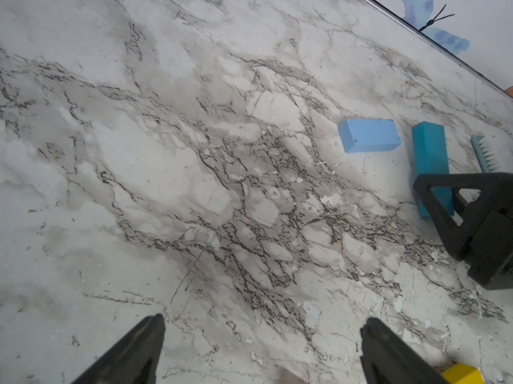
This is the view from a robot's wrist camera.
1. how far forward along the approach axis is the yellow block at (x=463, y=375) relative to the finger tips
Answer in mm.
34 mm or so.
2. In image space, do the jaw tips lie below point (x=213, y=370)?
No.
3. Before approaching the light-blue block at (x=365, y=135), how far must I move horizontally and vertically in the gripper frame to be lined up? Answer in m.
It's 0.104 m to the right and 0.037 m up in the gripper's frame.
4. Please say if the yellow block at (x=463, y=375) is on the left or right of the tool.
From what I can see, right.
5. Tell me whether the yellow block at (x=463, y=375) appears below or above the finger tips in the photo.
The yellow block at (x=463, y=375) appears below the finger tips in the photo.
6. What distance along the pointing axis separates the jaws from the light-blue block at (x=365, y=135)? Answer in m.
The light-blue block at (x=365, y=135): 0.163 m.
